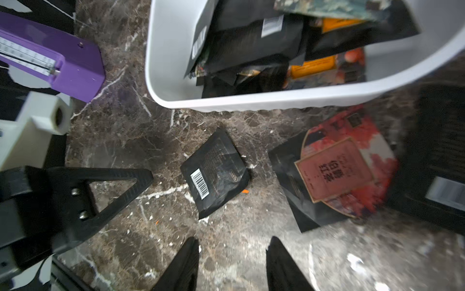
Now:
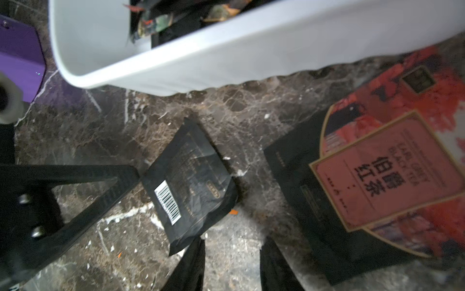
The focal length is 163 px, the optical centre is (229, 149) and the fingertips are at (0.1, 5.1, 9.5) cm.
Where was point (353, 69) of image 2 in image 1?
[323, 109]
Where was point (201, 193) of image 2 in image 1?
[225, 178]
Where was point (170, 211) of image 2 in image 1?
[201, 189]
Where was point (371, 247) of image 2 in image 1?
[325, 211]
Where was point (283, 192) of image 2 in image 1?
[278, 179]
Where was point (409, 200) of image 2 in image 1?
[346, 185]
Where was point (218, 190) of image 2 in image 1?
[236, 176]
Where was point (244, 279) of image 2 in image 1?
[249, 235]
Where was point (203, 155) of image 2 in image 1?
[228, 153]
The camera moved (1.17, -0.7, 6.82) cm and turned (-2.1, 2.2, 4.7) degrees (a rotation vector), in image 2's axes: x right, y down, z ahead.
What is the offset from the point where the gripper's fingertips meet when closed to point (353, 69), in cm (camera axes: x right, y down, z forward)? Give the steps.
Same point in image 1: (323, 109)
Lens distortion: small
Without the rotation = (323, 109) rotated by (2.1, -2.2, -4.7) degrees = (312, 96)
Shift in x = 312 - 353 = -41 px
Pixels from centre = 312 - 229 = 83 px
Depth = (focal length × move right - pixels from centre × move ahead) / shift = (163 × 1.17 - 83 × 6.82) / (-41) = (190.71 - 566.06) / (-41) = -375.35 / (-41) = 9.2 cm
Right of the camera ≈ 7.0 cm
Down from the camera ≈ -4.2 cm
Offset = (right, down, depth) - fingertips = (7.0, -4.2, 9.2) - (0.1, 5.1, 9.5) = (6.9, -9.3, -0.3) cm
Between the fingers? no
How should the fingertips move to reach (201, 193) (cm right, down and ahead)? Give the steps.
Same point in image 1: (225, 178)
Lens distortion: small
Without the rotation = (225, 178) rotated by (2.1, -2.2, -4.7) degrees = (221, 172)
Shift in y = 172 - 193 = -21 px
Pixels from centre = 172 - 149 = 23 px
Depth = (focal length × move down - pixels from centre × move ahead) / shift = (163 × (-0.7) - 23 × 6.82) / (-21) = (-114.1 - 156.86) / (-21) = -270.96 / (-21) = 12.9 cm
Right of the camera ≈ -2.2 cm
Down from the camera ≈ 3.3 cm
Offset = (right, down, depth) - fingertips = (-2.2, 3.3, 12.9) - (0.1, 5.1, 9.5) = (-2.3, -1.8, 3.4) cm
Between the fingers? no
